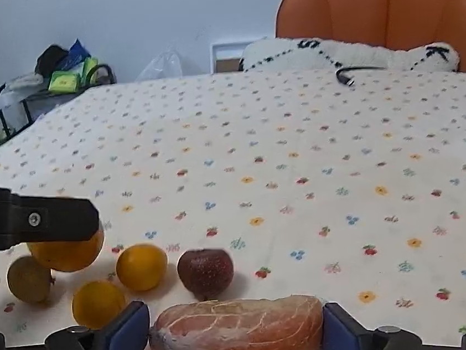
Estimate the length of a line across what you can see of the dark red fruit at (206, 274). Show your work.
Actual size ≈ 2.6 cm
Opposite edges: (178, 274), (233, 274)
Size in pixels = 233 − 178 = 55 px
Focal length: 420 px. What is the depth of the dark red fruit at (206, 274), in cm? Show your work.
Distance = focal length × actual size / size in pixels = 420 × 2.6 / 55 = 19.9 cm
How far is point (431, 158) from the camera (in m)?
0.269
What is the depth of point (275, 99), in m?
0.401
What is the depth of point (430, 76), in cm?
42.7
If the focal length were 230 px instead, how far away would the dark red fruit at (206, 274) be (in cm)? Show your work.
Distance = focal length × actual size / size in pixels = 230 × 2.6 / 55 = 10.9 cm
